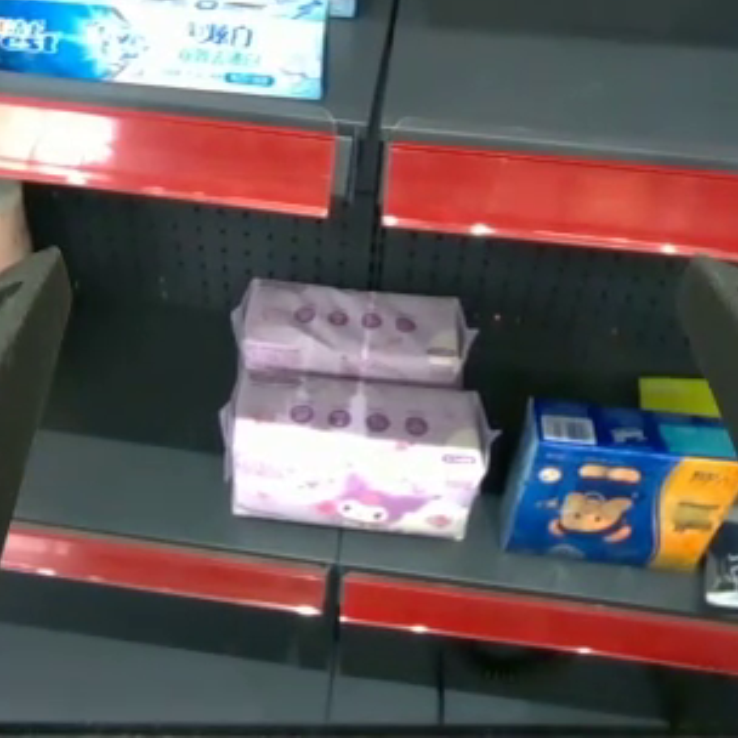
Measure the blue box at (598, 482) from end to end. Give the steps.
Physical size ≈ 16.6 cm
Endpoints: (513, 473), (735, 498)
Size in the image = sqrt((735 - 513)^2 + (498 - 473)^2) = 223 px
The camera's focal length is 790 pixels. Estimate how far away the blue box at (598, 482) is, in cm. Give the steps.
Distance from the camera = focal length * physical size / size in the image = 790 * 16.6 / 223 = 58.8 cm
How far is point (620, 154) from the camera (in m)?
0.356
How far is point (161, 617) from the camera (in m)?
1.009
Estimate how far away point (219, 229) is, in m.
0.790
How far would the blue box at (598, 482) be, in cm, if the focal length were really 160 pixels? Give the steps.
Distance from the camera = focal length * physical size / size in the image = 160 * 16.6 / 223 = 11.9 cm
